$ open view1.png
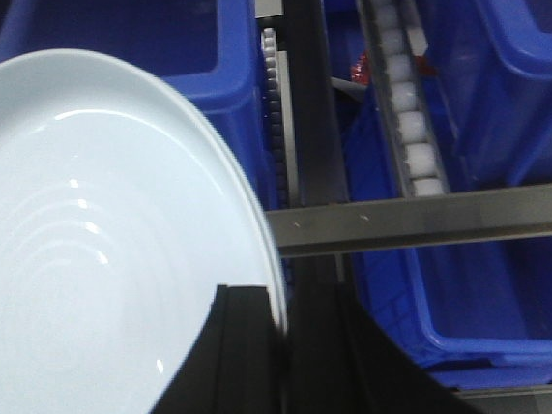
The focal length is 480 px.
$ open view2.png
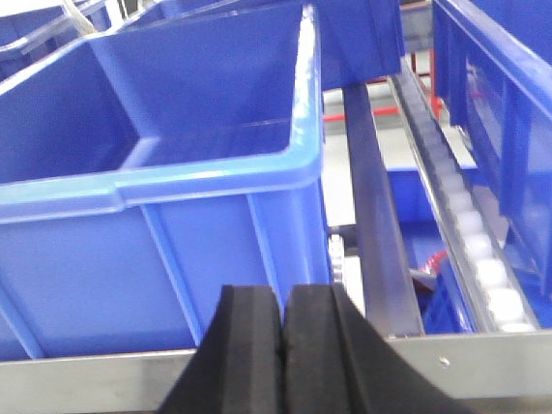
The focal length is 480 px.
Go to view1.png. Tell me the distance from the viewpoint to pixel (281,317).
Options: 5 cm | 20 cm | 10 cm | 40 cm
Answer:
10 cm
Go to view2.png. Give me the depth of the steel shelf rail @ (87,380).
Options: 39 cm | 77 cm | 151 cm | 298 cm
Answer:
39 cm
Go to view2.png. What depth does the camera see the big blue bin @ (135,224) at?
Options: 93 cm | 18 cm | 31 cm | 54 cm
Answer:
31 cm
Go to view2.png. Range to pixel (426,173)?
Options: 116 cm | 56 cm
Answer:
56 cm
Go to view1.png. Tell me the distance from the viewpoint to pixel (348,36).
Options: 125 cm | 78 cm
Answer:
125 cm
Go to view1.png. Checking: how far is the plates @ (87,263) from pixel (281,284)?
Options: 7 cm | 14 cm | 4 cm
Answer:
7 cm
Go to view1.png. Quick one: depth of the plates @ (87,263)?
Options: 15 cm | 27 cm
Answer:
15 cm
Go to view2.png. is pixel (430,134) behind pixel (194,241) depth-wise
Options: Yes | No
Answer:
Yes
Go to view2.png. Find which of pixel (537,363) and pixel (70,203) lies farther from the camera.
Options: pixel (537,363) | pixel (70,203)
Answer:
pixel (537,363)
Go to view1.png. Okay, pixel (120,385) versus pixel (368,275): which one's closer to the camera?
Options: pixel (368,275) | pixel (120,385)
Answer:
pixel (120,385)
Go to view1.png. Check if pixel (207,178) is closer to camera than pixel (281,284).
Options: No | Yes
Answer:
No
